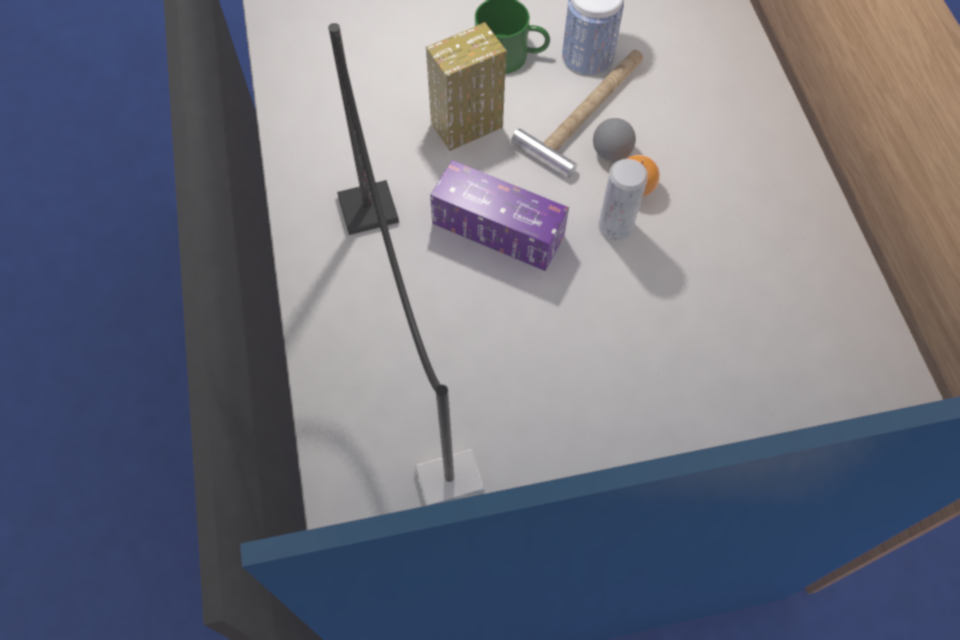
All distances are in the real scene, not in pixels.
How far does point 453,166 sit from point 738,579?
2.763 feet

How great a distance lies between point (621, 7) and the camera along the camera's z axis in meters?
1.38

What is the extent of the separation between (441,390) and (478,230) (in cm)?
45.6

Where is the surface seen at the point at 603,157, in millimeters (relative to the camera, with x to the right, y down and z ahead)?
(192, -252, 1371)

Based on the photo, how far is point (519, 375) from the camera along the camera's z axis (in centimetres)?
122.6

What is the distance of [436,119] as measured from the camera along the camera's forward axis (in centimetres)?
139.0

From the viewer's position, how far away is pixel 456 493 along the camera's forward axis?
3.720 feet

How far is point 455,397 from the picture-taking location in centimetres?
121.1

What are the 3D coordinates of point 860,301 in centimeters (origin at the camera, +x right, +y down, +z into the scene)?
(55.2, -2.7, 128.3)

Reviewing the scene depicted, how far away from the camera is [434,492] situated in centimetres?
113.4

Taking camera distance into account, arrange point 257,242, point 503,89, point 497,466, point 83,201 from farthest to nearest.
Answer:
point 83,201 → point 257,242 → point 503,89 → point 497,466

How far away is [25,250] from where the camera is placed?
2343 millimetres

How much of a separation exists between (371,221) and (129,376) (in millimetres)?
1141

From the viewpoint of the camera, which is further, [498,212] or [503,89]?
[503,89]

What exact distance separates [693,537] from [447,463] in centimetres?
31.3

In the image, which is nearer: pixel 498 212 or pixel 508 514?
pixel 508 514

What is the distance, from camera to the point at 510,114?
56.66 inches

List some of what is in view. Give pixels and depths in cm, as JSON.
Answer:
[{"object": "box", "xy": [498, 215], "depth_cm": 125.8}, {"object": "mug", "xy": [510, 23], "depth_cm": 148.8}]
